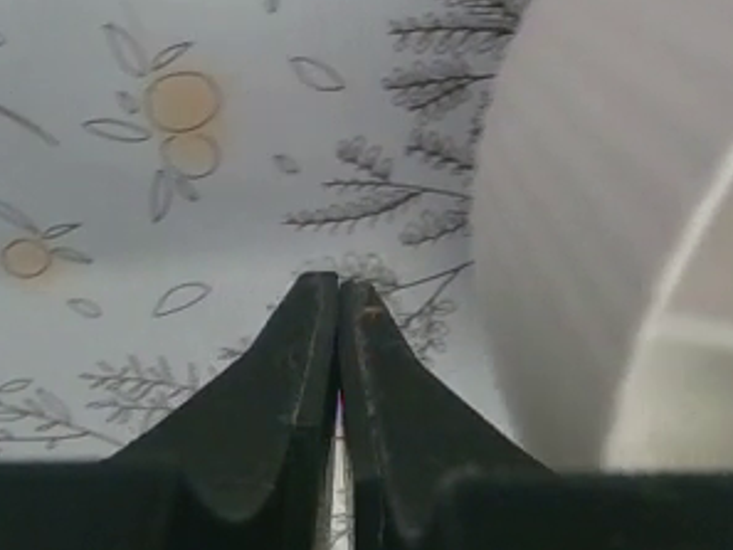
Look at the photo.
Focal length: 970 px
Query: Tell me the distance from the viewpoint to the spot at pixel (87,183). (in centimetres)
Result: Measured from the camera, the spot at pixel (87,183) is 17.3 cm away.
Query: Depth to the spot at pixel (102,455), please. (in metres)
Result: Measured from the camera, the spot at pixel (102,455) is 0.200 m away.
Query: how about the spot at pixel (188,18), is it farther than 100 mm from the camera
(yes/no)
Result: Yes.
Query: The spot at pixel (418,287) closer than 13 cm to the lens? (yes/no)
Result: No.
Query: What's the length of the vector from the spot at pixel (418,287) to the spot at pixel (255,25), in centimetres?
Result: The segment joining the spot at pixel (418,287) and the spot at pixel (255,25) has a length of 6.0 cm.
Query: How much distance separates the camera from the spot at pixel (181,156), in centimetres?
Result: From the viewpoint of this photo, the spot at pixel (181,156) is 17.3 cm away.
